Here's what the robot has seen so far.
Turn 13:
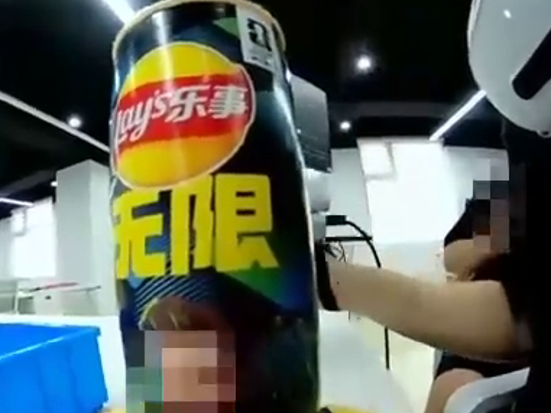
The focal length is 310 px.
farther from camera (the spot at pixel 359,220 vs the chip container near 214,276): the spot at pixel 359,220
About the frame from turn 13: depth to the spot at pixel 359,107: 405 centimeters
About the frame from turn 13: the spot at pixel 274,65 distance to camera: 9 centimeters
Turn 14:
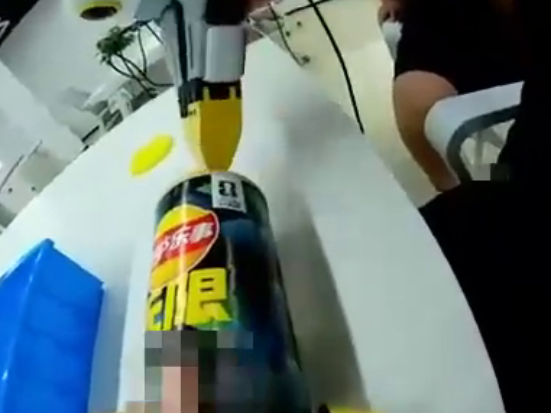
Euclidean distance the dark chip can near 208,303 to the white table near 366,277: 9 centimeters
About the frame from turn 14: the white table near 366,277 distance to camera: 16 centimeters
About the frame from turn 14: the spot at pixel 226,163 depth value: 18 centimeters
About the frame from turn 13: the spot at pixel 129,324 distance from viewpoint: 7 centimeters
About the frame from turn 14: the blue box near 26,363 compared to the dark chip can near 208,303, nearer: the dark chip can
